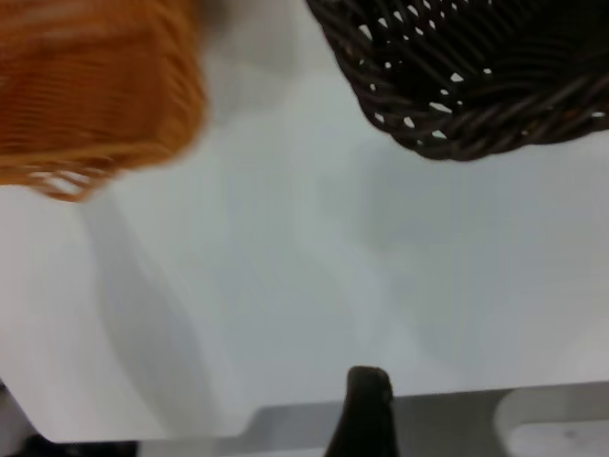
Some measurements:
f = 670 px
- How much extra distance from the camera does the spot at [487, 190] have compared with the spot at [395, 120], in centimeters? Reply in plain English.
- The depth of the spot at [487, 190] exceeds that of the spot at [395, 120] by 9.5 centimetres.
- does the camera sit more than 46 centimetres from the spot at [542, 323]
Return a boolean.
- False
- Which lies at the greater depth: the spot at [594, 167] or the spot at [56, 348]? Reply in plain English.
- Measured from the camera, the farther of the spot at [594, 167] and the spot at [56, 348] is the spot at [56, 348].
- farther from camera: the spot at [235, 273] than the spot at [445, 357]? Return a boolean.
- True
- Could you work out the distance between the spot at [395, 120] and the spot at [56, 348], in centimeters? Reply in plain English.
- Measured point to point, the spot at [395, 120] and the spot at [56, 348] are 61.4 centimetres apart.
